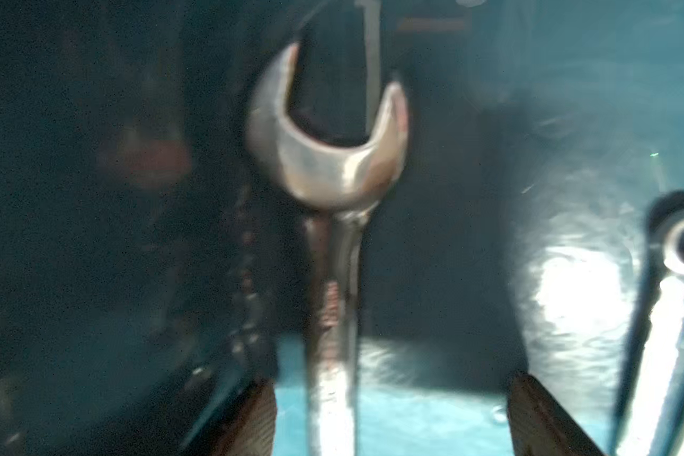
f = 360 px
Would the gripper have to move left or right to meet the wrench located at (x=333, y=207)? left
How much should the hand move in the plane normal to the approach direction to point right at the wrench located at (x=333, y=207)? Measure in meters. 0.013 to the left / 0.050 up
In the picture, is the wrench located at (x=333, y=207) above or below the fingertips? above
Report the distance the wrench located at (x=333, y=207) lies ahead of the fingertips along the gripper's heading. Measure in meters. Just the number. 0.007
